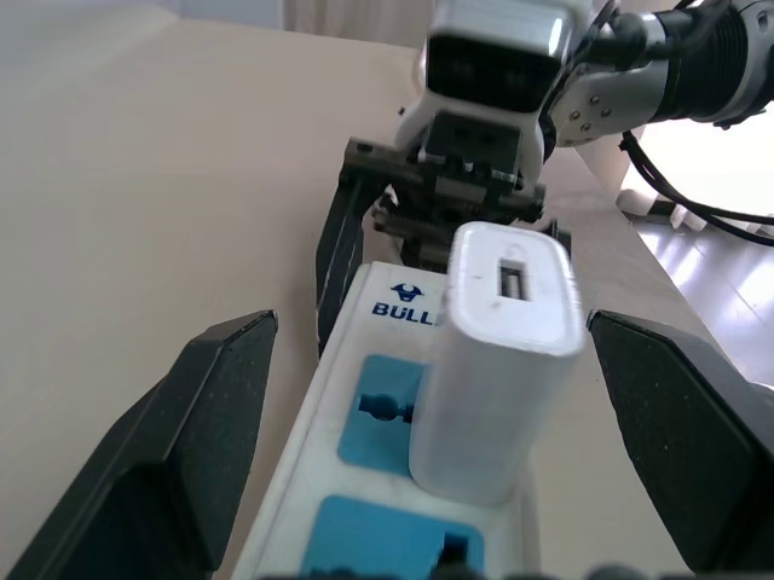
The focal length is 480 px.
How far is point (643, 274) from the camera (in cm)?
27.3
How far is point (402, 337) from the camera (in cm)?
15.3
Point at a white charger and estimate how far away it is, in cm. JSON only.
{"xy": [495, 364], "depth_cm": 8.8}
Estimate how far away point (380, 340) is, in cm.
15.1
